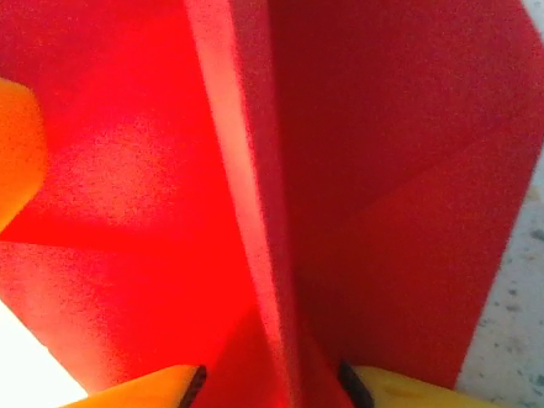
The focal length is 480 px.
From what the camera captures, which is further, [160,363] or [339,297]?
[160,363]

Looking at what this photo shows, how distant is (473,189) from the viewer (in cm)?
7.1

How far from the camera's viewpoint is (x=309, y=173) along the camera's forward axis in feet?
0.276

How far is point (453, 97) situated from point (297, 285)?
43mm

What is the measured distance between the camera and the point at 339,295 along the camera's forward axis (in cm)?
8.8

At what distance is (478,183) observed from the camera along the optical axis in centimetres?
7.1

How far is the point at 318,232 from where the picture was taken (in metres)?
0.087

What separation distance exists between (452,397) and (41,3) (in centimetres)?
11.1

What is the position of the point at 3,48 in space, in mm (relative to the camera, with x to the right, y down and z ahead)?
(-62, -36, 111)

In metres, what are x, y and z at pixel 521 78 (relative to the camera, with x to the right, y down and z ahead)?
(0.033, -0.017, 0.065)

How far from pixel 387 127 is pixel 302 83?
0.016m

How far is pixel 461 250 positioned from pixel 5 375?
0.711ft

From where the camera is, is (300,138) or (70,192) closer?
(300,138)

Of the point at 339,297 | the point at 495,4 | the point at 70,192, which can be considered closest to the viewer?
the point at 495,4

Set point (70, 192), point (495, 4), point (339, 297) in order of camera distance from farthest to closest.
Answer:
point (70, 192), point (339, 297), point (495, 4)

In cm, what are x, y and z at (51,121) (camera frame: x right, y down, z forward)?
(-5.0, -1.9, 11.0)

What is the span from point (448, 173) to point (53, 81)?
0.283 feet

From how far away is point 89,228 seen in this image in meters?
0.115

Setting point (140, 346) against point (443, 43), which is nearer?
point (443, 43)

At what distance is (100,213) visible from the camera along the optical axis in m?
0.113

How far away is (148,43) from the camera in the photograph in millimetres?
97

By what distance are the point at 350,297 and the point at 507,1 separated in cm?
5.2

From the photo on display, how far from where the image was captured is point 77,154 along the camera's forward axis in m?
0.110
